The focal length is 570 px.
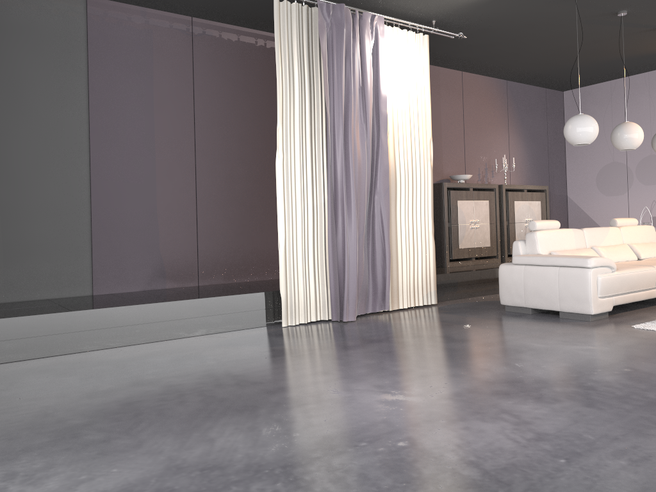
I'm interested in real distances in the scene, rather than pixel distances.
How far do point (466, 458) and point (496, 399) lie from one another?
29.0 inches

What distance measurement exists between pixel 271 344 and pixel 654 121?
276 inches

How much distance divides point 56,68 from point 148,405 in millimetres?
3491

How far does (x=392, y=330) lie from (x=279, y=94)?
2213 mm

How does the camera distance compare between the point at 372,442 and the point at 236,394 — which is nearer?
the point at 372,442

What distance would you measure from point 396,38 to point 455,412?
13.7 ft

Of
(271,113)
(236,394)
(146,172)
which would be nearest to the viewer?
(236,394)

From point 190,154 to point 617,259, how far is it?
4491 mm

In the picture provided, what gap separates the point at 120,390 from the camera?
3.04 metres

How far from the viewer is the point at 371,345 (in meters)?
4.01

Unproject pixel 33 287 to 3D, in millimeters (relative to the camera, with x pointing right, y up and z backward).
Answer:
(-2502, -595, -4822)

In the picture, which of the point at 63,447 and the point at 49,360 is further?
the point at 49,360

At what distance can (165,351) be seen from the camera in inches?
158

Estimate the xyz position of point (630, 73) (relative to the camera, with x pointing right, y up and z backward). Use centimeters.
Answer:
(450, 214, -843)

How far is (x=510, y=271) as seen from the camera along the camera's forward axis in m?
5.31

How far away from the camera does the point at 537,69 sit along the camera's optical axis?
803 cm

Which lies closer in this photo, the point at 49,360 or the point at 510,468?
the point at 510,468

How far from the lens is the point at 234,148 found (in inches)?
234

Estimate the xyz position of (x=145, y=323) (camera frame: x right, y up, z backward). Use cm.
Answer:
(-140, -80, -433)

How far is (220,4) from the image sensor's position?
5416mm

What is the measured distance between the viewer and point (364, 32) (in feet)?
17.3

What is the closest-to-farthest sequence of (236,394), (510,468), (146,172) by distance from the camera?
1. (510,468)
2. (236,394)
3. (146,172)

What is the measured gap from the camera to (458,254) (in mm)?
7253
